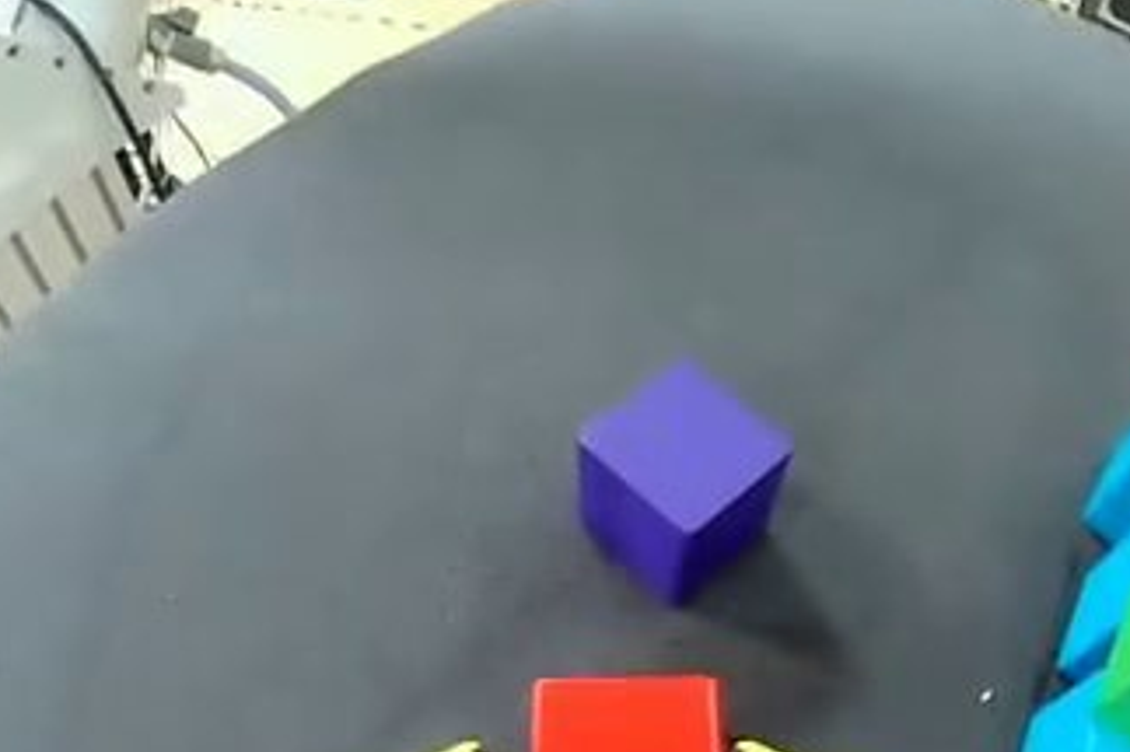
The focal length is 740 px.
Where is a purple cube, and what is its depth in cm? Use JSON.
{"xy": [676, 466], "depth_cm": 13.3}
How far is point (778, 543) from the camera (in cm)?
16.0
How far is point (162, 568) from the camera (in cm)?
15.1
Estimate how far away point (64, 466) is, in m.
0.167
